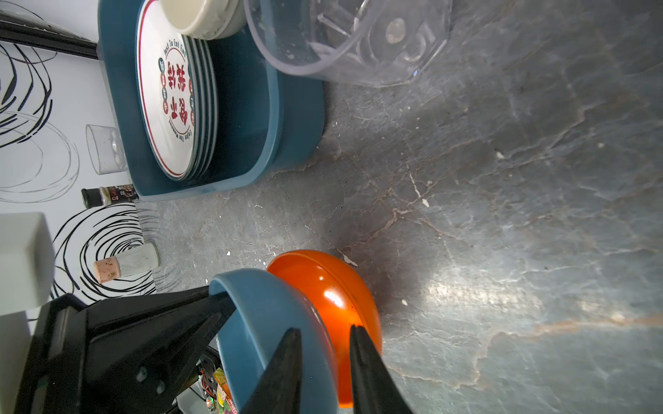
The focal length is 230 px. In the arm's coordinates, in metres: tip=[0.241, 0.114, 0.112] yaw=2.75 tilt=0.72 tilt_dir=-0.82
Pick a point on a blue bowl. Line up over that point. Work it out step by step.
Blue bowl: at (272, 308)
Spot straight below the gripper: (408, 255)
Gap right in the picture ≈ -0.037 m
Gap up in the picture ≈ -0.005 m
Picture right, in the arm's axes = (cos(yaw), sin(yaw)) = (cos(2.75), sin(2.75)) = (-0.924, 0.382)
Picture up, in the arm's axes = (-sin(yaw), cos(yaw)) = (-0.382, -0.924)
Move = gap right × picture right + gap up × picture up = -0.037 × (-0.924, 0.382) + (-0.005) × (-0.382, -0.924) = (0.036, -0.010) m
New position = tip + move = (0.241, 0.114) + (0.036, -0.010) = (0.277, 0.104) m
Distance to move = √(0.036² + (-0.010)²) = 0.037 m
Lined up before the move (within 0.02 m)? 0.037 ≥ 0.02, so no
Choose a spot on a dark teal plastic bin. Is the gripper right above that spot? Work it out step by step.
Dark teal plastic bin: at (272, 104)
Spot straight below the gripper: (408, 255)
Gap right in the picture ≈ -0.059 m
Gap up in the picture ≈ 0.096 m
Picture right, in the arm's axes = (cos(yaw), sin(yaw)) = (cos(2.75), sin(2.75)) = (-0.924, 0.382)
Picture up, in the arm's axes = (-sin(yaw), cos(yaw)) = (-0.382, -0.924)
Move = gap right × picture right + gap up × picture up = -0.059 × (-0.924, 0.382) + 0.096 × (-0.382, -0.924) = (0.018, -0.111) m
New position = tip + move = (0.241, 0.114) + (0.018, -0.111) = (0.259, 0.003) m
Distance to move = √(0.018² + (-0.111)²) = 0.112 m
Lined up (within 0.02 m)? 0.112 ≥ 0.02, so no
